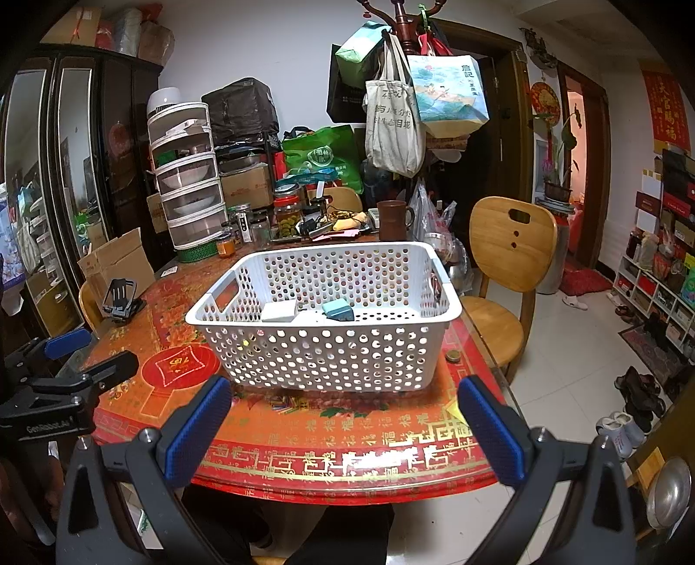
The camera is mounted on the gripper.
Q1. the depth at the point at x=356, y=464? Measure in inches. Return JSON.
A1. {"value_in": 9.7}

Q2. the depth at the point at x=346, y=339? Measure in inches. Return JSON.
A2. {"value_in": 10.1}

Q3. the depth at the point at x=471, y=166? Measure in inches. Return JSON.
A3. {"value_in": 42.1}

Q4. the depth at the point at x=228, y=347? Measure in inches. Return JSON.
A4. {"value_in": 11.4}

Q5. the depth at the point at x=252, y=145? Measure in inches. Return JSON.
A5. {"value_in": 45.0}

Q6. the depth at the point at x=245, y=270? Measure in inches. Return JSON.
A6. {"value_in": 16.9}

